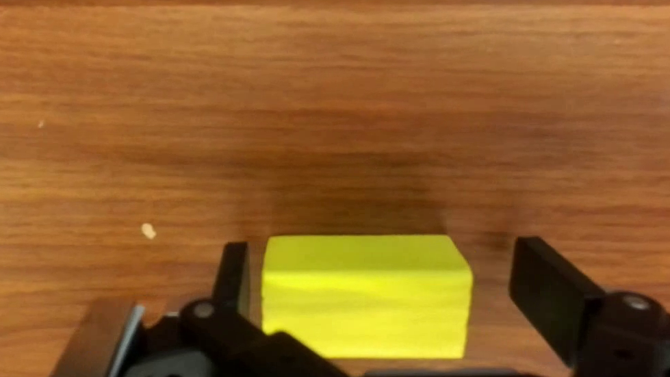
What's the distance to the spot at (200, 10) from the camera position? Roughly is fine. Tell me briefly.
153 mm from the camera.

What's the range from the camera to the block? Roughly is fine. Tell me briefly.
It's 146 mm away.

